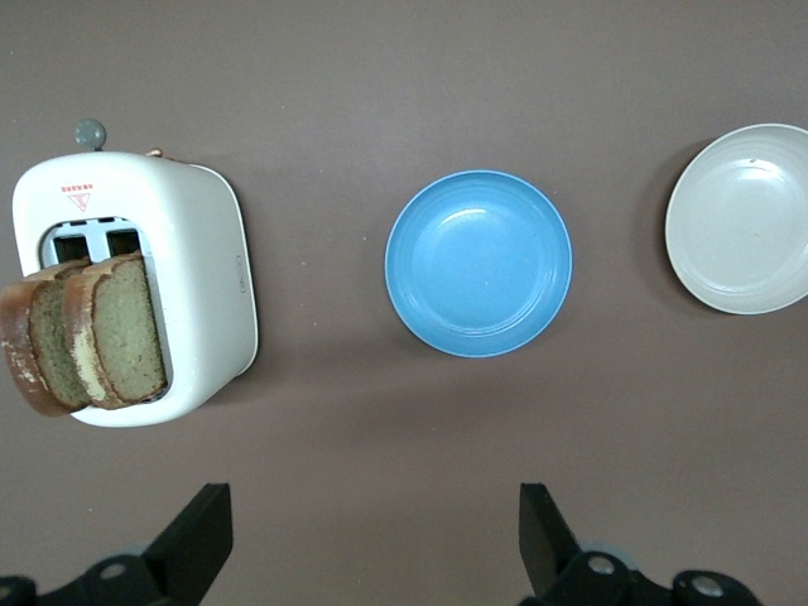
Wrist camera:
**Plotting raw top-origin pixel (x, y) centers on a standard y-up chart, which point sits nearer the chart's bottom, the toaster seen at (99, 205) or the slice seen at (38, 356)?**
The toaster.

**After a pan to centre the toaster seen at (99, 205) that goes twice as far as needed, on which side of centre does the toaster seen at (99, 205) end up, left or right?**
Right.

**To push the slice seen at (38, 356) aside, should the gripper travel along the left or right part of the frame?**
Left.

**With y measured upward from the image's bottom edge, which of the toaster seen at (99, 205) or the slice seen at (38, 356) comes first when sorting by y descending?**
The toaster.

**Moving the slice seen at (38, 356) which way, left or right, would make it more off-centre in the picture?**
Left.

